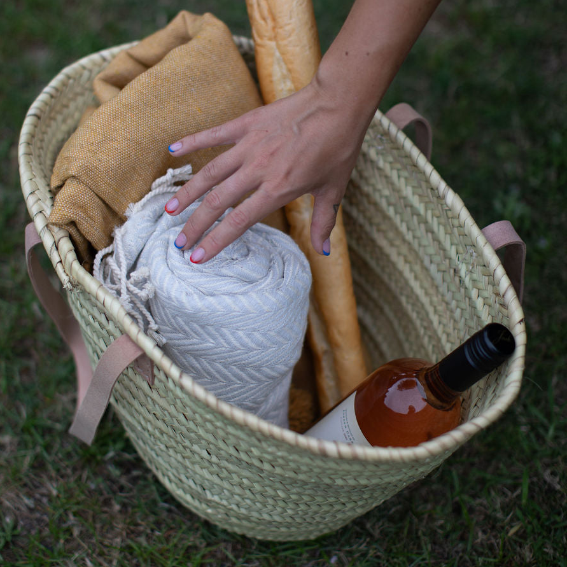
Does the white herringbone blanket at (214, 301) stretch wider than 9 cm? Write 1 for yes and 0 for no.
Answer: 1
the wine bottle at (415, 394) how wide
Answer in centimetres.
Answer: In reality, the wine bottle at (415, 394) is 6.5 cm wide.
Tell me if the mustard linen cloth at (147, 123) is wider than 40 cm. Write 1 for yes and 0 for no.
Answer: 0
